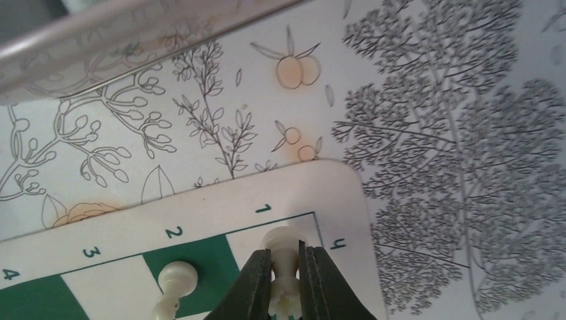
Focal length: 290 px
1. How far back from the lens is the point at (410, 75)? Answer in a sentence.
In this image, the depth of the point at (410, 75) is roughly 10.0 cm.
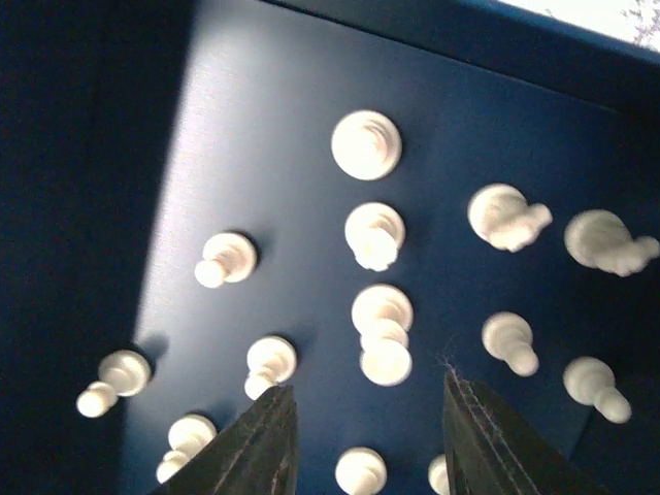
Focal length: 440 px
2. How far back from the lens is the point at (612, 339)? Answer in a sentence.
In this image, the depth of the point at (612, 339) is roughly 14.0 cm.
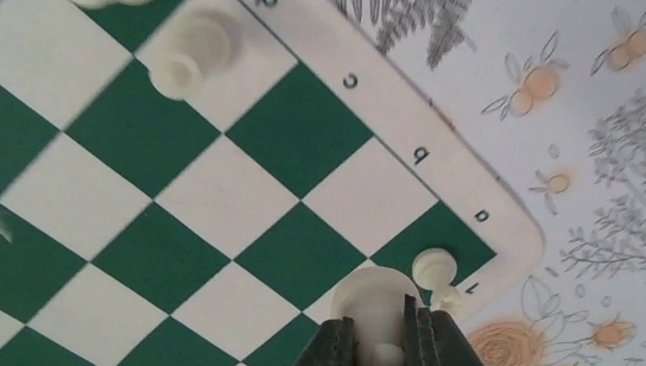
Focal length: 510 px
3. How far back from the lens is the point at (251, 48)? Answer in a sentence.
In this image, the depth of the point at (251, 48) is roughly 16.6 cm.
